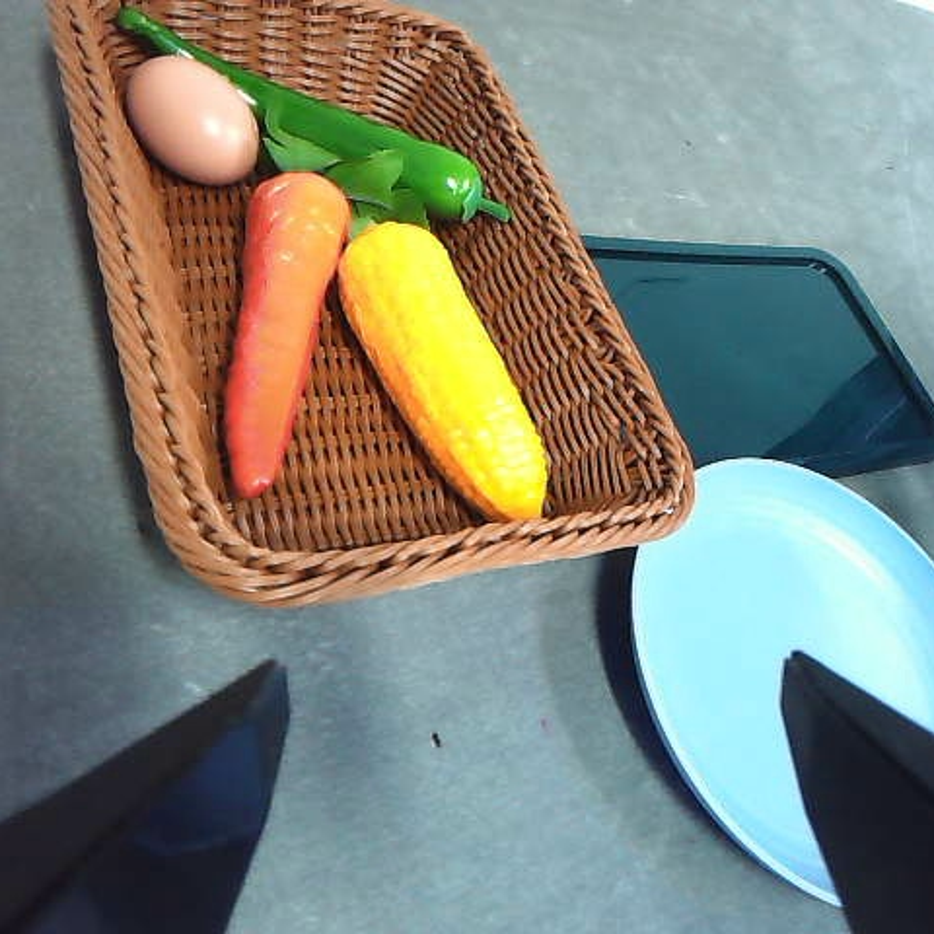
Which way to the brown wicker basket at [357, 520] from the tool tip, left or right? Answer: left
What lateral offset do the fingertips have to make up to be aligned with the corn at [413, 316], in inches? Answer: left: 1.9in
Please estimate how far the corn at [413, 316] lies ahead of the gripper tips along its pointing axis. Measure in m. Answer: 0.235m
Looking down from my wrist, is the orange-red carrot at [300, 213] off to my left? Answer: yes
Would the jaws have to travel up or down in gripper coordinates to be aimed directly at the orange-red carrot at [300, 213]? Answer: up
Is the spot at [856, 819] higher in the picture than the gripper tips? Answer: no
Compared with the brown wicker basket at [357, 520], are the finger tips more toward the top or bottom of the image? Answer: bottom
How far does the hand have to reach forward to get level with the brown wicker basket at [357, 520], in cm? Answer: 20.0cm
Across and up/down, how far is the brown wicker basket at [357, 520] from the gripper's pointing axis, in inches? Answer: left: 2.7in and down: 2.5in
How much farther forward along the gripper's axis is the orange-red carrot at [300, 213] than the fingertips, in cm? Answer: 25.5cm
